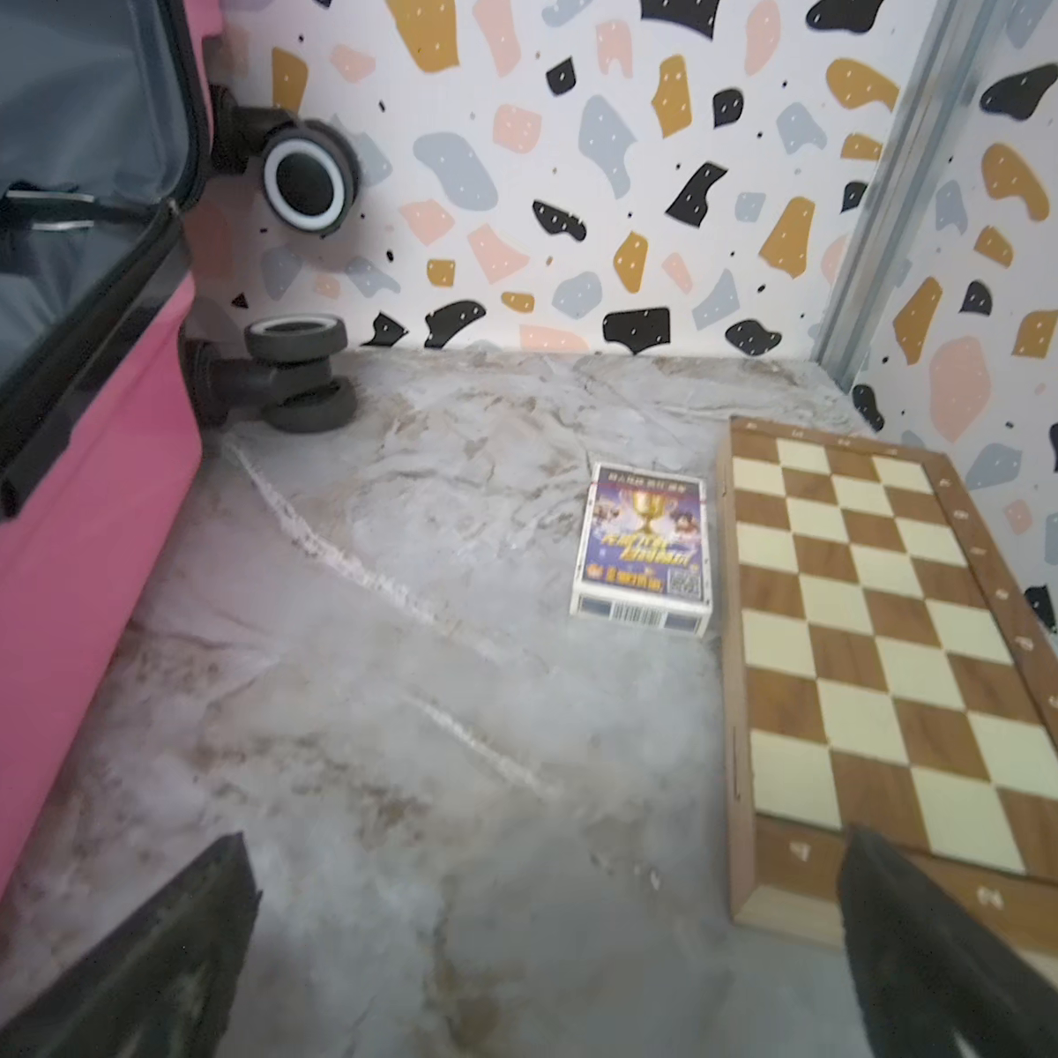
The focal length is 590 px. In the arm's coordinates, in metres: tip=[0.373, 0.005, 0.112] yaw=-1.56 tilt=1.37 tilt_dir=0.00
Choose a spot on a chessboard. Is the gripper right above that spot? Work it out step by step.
Chessboard: pixel (903, 711)
Going straight down, the gripper lands at: (521, 1048)
Offset right in the image ≈ 0.125 m
Offset up in the image ≈ 0.081 m
Image right, in the arm's axes = (cos(yaw), sin(yaw)) = (cos(-1.56), sin(-1.56)) = (0.011, -1.000)
Image up, in the arm's axes = (-sin(yaw), cos(yaw)) = (1.000, 0.011)
Move = offset right × image right + offset up × image up = 0.125 × (0.011, -1.000) + 0.081 × (1.000, 0.011) = (0.082, -0.124) m
Goal = tip + move = (0.373, 0.005) + (0.082, -0.124) = (0.455, -0.119) m
Distance to move = √(0.082² + (-0.124)²) = 0.149 m
Lined up (within 0.02 m)? 0.149 ≥ 0.02, so no
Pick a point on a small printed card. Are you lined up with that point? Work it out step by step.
Small printed card: pixel (644, 563)
Going straight down, the gripper lands at: (521, 1048)
Offset right in the image ≈ 0.046 m
Offset up in the image ≈ 0.155 m
Image right, in the arm's axes = (cos(yaw), sin(yaw)) = (cos(-1.56), sin(-1.56)) = (0.011, -1.000)
Image up, in the arm's axes = (-sin(yaw), cos(yaw)) = (1.000, 0.011)
Move = offset right × image right + offset up × image up = 0.046 × (0.011, -1.000) + 0.155 × (1.000, 0.011) = (0.156, -0.044) m
Goal = tip + move = (0.373, 0.005) + (0.156, -0.044) = (0.529, -0.039) m
Distance to move = √(0.156² + (-0.044)²) = 0.162 m
Lined up (within 0.02 m)? 0.162 ≥ 0.02, so no
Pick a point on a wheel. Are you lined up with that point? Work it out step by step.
Wheel: pixel (286, 339)
Going straight down, the gripper lands at: (521, 1048)
Offset right in the image ≈ -0.139 m
Offset up in the image ≈ 0.259 m
Image right, in the arm's axes = (cos(yaw), sin(yaw)) = (cos(-1.56), sin(-1.56)) = (0.011, -1.000)
Image up, in the arm's axes = (-sin(yaw), cos(yaw)) = (1.000, 0.011)
Move = offset right × image right + offset up × image up = -0.139 × (0.011, -1.000) + 0.259 × (1.000, 0.011) = (0.257, 0.142) m
Goal = tip + move = (0.373, 0.005) + (0.257, 0.142) = (0.630, 0.147) m
Distance to move = √(0.257² + 0.142²) = 0.294 m
Lined up (within 0.02 m)? 0.294 ≥ 0.02, so no
